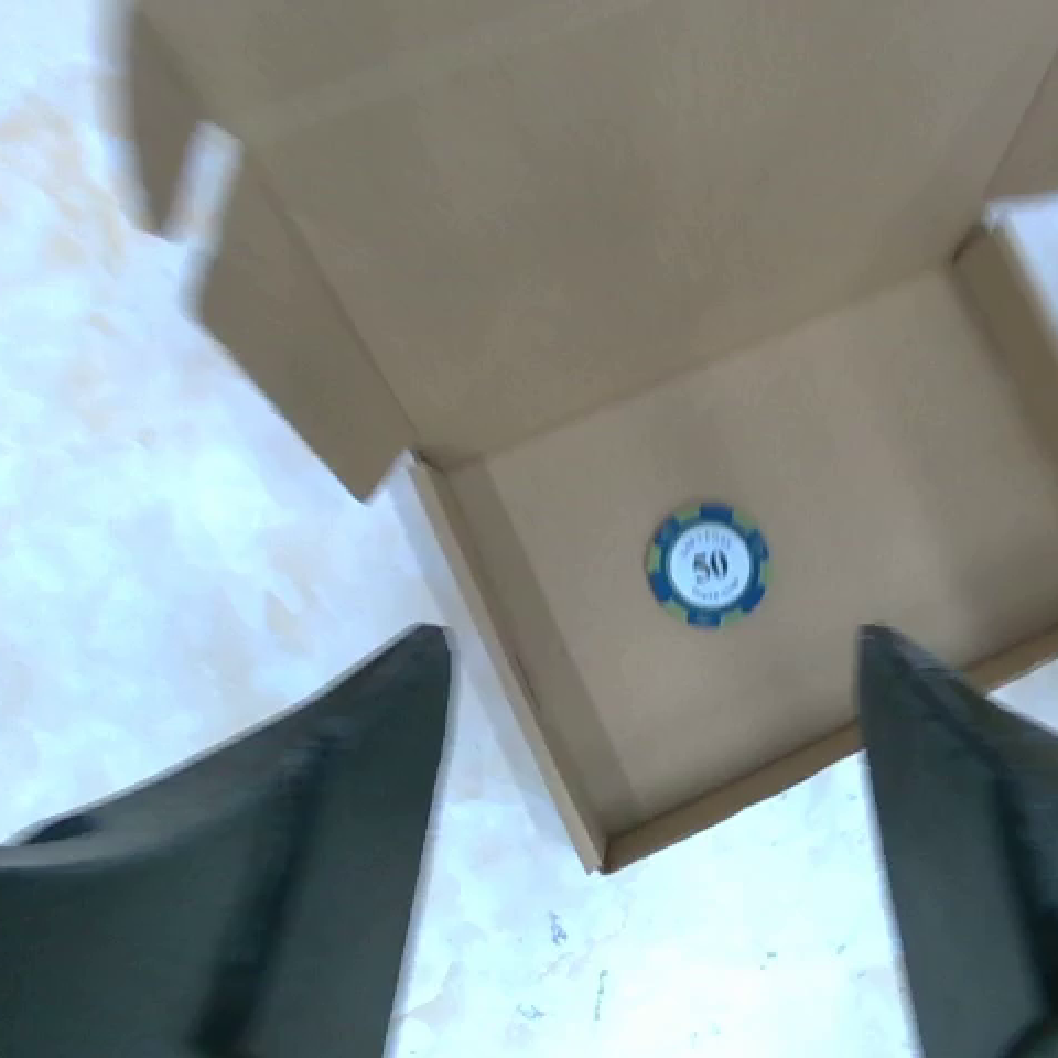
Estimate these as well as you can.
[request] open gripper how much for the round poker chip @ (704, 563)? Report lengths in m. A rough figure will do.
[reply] The round poker chip @ (704, 563): about 0.04 m.
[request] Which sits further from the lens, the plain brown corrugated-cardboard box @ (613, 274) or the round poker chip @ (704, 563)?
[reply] Probably the round poker chip.
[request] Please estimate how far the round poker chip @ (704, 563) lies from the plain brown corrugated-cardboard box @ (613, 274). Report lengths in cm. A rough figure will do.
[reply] That's roughly 11 cm.
